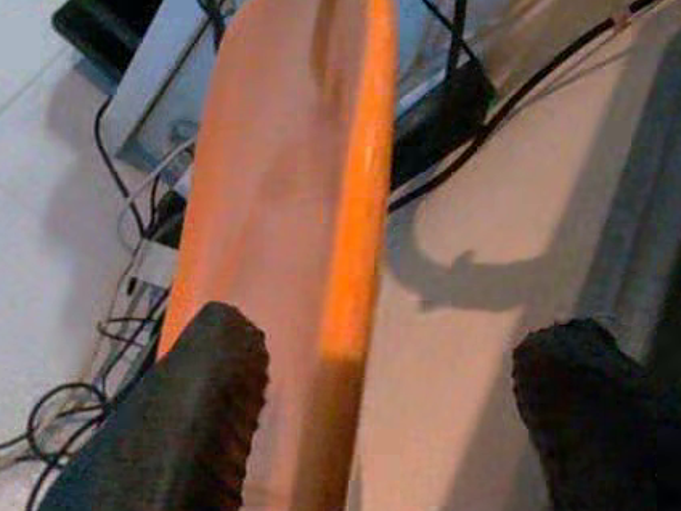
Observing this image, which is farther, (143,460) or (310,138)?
(310,138)

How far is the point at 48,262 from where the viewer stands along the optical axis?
2.495ft

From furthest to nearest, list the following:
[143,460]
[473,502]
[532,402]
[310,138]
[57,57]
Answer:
[57,57] > [473,502] > [310,138] > [532,402] > [143,460]

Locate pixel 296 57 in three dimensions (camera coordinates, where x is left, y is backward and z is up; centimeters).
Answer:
(1.2, -18.1, 5.5)

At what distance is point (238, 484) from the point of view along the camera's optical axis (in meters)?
0.076

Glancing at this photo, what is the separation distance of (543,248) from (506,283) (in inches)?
0.98

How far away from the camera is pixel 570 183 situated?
0.334 m

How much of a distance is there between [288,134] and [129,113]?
62.5 cm

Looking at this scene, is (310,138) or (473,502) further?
(473,502)

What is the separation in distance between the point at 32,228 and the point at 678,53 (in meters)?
0.692

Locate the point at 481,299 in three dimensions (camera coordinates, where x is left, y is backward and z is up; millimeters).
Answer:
(-72, -330, -23)

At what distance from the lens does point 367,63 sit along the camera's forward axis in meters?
0.112

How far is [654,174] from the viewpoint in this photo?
0.935 feet

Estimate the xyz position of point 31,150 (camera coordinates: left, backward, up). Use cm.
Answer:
(37.2, -78.1, 12.6)

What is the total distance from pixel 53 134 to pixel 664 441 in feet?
2.753

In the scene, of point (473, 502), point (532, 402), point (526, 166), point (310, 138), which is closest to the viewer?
point (532, 402)

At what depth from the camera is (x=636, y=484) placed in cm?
7.1

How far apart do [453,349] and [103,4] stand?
1.879 ft

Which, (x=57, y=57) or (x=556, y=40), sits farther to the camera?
(x=57, y=57)

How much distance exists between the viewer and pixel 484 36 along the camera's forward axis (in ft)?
1.506

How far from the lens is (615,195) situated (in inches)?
11.65

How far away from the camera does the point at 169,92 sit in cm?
70.3

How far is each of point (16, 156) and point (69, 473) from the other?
0.801 m
